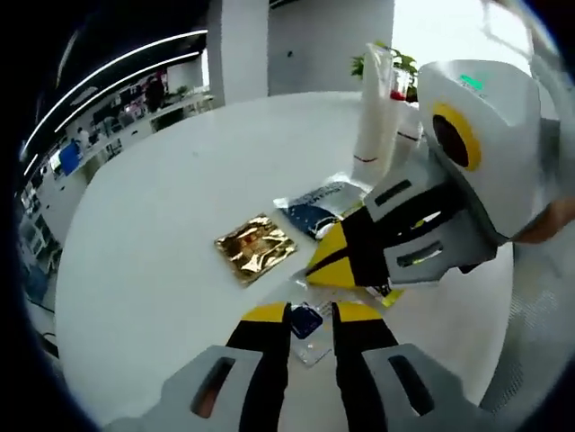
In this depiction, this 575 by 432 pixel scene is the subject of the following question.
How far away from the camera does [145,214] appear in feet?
0.68

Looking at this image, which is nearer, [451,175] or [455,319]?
[451,175]

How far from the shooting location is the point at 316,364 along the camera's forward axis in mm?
102

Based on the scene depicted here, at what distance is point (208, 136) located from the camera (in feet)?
1.38

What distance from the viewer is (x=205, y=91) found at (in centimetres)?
308.9

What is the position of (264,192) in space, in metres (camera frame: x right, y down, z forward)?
(-0.053, -0.037, 0.235)

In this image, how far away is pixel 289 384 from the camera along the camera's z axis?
0.297 feet

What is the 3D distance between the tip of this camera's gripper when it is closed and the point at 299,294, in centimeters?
1.8

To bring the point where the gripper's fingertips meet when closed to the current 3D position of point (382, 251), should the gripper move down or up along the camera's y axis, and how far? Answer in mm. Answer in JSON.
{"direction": "up", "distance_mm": 33}

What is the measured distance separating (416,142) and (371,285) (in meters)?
0.18

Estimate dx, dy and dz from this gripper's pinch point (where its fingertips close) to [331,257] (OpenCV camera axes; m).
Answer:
(0.020, -0.025, 0.007)

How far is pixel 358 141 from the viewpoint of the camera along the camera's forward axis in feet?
0.73

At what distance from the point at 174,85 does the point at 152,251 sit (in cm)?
553.3

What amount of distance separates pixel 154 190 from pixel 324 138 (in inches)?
13.76

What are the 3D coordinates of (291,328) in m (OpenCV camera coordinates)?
(-0.011, 0.076, 0.120)

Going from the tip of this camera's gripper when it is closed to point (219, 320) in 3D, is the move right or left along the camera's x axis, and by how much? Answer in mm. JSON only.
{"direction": "left", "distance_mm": 65}

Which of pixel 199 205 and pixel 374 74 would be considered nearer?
pixel 374 74

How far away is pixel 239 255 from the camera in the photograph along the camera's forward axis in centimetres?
16.6

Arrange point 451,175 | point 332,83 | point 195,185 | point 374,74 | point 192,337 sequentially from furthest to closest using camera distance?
point 332,83
point 195,185
point 374,74
point 192,337
point 451,175

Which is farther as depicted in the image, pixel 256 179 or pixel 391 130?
pixel 256 179

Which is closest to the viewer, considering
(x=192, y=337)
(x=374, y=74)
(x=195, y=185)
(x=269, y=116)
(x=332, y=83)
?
(x=192, y=337)

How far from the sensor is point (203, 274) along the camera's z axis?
0.491 ft

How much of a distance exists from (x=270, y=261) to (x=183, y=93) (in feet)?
16.52

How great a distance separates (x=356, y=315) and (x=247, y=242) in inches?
4.94

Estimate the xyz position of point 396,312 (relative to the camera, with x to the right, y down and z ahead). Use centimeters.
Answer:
(7.1, 7.2, 12.6)

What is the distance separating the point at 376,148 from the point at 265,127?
329mm

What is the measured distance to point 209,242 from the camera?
0.18m
